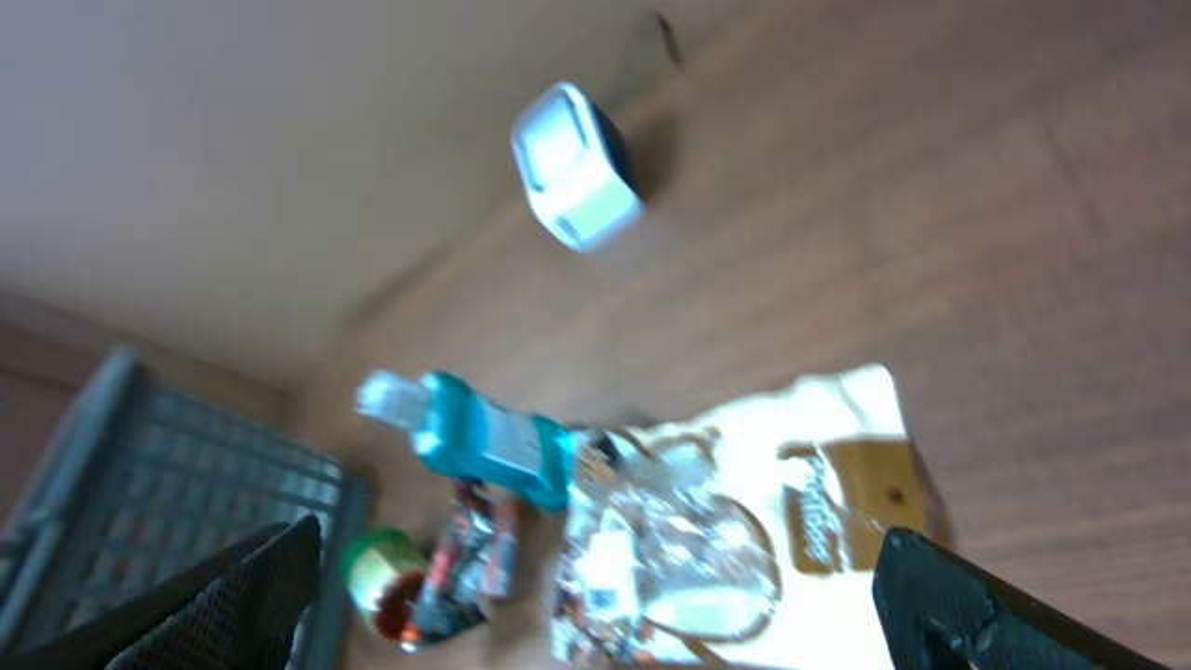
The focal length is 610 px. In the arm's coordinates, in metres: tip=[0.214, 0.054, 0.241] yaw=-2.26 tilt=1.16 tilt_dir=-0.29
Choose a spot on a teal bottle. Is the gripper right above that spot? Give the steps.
Teal bottle: pixel (494, 445)
Spot straight below the gripper: (993, 663)
Error right in the image ≈ -0.246 m
Error up in the image ≈ 0.140 m
Image right, in the arm's axes = (cos(yaw), sin(yaw)) = (cos(-2.26), sin(-2.26)) = (-0.636, -0.772)
Image up, in the arm's axes = (-sin(yaw), cos(yaw)) = (0.772, -0.636)
Move = error right × image right + error up × image up = -0.246 × (-0.636, -0.772) + 0.140 × (0.772, -0.636) = (0.265, 0.101) m
New position = tip + move = (0.214, 0.054) + (0.265, 0.101) = (0.479, 0.155) m
Length of the move = √(0.265² + 0.101²) = 0.284 m
Lined up (within 0.02 m)? 0.284 ≥ 0.02, so no
